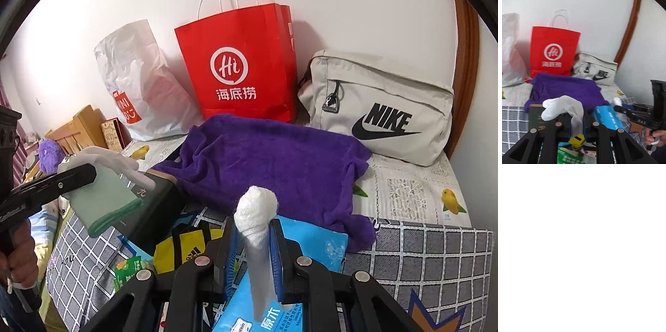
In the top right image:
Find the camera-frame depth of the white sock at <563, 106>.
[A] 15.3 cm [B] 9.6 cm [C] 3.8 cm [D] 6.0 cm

[B] 9.6 cm

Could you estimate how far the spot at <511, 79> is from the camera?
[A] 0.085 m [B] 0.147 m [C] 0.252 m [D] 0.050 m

[C] 0.252 m

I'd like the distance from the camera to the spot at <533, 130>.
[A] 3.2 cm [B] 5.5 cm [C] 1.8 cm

[B] 5.5 cm

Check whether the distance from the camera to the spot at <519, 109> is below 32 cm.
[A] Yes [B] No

[A] Yes

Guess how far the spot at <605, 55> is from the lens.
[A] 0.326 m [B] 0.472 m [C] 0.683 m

[C] 0.683 m

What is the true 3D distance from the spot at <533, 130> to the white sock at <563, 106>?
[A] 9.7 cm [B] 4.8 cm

[B] 4.8 cm

